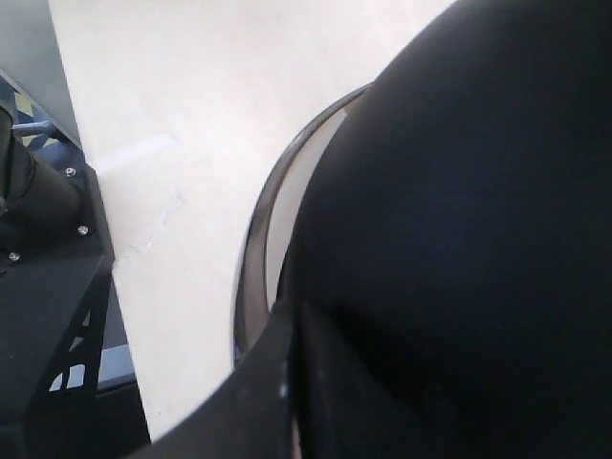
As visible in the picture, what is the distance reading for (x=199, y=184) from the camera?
0.513 metres

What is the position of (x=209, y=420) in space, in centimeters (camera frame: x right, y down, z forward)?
(-1.4, 3.0, 6.8)

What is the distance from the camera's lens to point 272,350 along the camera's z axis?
90 mm

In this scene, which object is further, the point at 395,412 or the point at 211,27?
the point at 211,27

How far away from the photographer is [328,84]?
550mm

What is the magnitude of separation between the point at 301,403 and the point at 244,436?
0.108 feet

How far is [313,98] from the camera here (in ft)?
1.785

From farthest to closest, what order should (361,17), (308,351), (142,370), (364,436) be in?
(361,17) → (142,370) → (308,351) → (364,436)

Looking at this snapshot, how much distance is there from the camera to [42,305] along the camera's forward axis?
0.450 meters

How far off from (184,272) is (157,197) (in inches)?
3.61

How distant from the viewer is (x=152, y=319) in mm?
459

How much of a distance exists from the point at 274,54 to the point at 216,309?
31.0 centimetres

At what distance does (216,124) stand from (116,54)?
17.3 cm

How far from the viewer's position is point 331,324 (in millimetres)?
103

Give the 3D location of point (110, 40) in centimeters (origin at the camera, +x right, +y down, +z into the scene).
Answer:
(-24.5, -21.4, 60.1)

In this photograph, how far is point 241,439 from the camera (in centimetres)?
6.2

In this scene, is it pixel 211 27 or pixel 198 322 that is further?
pixel 211 27
